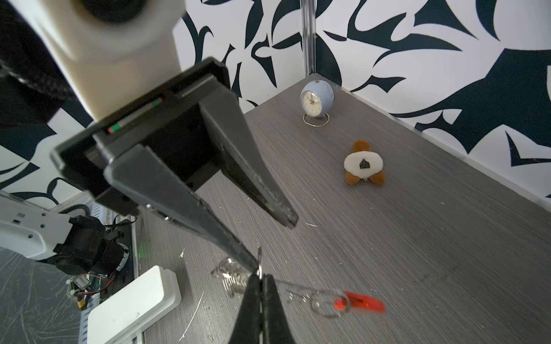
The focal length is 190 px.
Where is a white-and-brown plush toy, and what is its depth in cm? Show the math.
Pixel: (362, 161)
Edges: (364, 140), (364, 180)
Span in the image = 180 − 140 = 40 px
Actual span ≈ 9.3 cm
Depth = focal length × actual span ÷ span in the image = 190 × 9.3 ÷ 40 = 44.2 cm
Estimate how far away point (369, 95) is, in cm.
57.5
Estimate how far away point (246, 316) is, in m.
0.066
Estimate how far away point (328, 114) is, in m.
0.567
